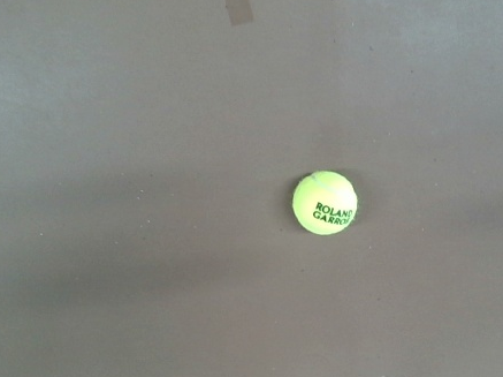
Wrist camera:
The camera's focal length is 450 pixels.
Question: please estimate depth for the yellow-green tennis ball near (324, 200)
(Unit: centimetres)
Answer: 45.2 centimetres.

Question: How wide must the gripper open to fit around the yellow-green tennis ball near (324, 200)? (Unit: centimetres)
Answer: 6.6 centimetres.

